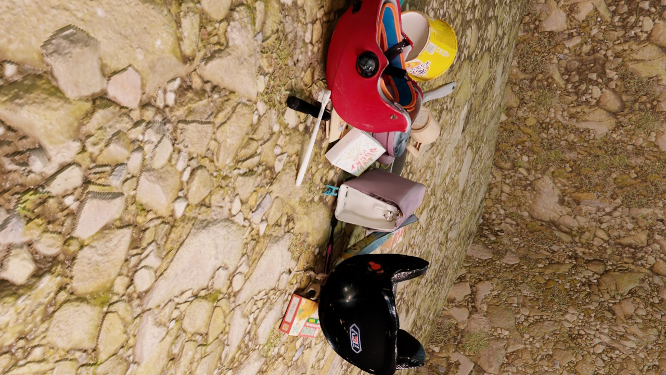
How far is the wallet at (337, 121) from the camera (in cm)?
91.1
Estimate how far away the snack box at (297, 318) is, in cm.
101.4
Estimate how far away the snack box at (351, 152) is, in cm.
96.8
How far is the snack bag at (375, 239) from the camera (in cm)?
110.8
